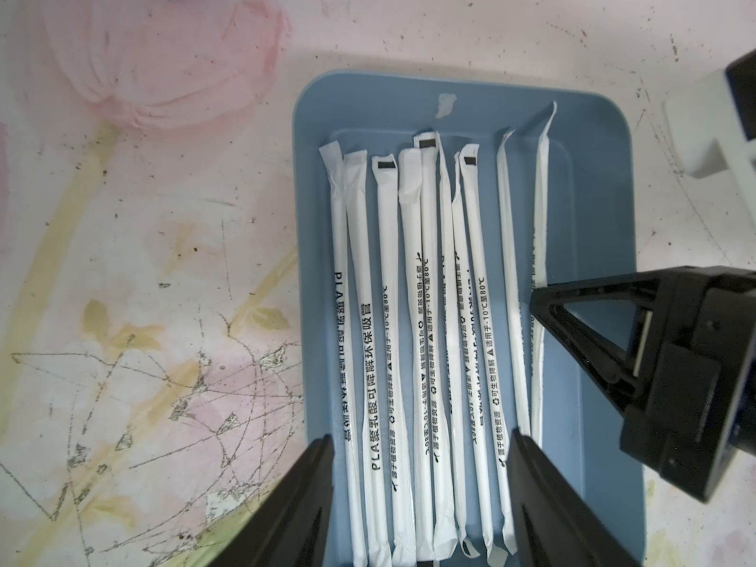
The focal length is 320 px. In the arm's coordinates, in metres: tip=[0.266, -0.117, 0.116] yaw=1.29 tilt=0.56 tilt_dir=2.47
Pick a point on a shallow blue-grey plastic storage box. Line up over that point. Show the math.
Shallow blue-grey plastic storage box: at (366, 111)
Going straight down, the gripper lands at: (387, 380)
Error right in the picture: about -0.013 m
Error up in the picture: about 0.140 m
Picture right, in the arm's axes = (cos(yaw), sin(yaw)) = (cos(1.29), sin(1.29)) = (0.277, 0.961)
Picture up, in the arm's axes = (-sin(yaw), cos(yaw)) = (-0.961, 0.277)
Move = error right * picture right + error up * picture up = -0.013 * (0.277, 0.961) + 0.140 * (-0.961, 0.277) = (-0.138, 0.026) m
Goal = tip + move = (0.266, -0.117) + (-0.138, 0.026) = (0.128, -0.091) m
Length of the move = sqrt((-0.138)^2 + 0.026^2) = 0.140 m
Lined up already (within 0.02 m)? 0.140 >= 0.02, so no
